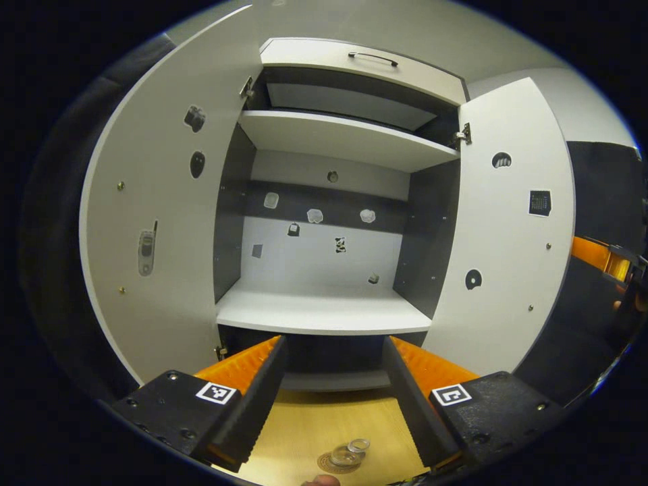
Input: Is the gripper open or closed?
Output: It's open.
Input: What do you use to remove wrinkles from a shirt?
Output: An iron or a steamer.
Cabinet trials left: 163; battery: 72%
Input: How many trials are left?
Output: There are 163 cabinet trials left.
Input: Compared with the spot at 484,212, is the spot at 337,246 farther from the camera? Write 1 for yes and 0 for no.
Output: 1
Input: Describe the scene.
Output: A white cabinet with dark inner side walls stands in front of a gripper with black and orange fingers. Small cut-out pictures or stickers are scattered over the door panels and the back wall. Below, there is a light wooden surface with a few small round items on it.
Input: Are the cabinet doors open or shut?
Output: Both are open.
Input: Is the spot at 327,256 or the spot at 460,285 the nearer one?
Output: The spot at 460,285
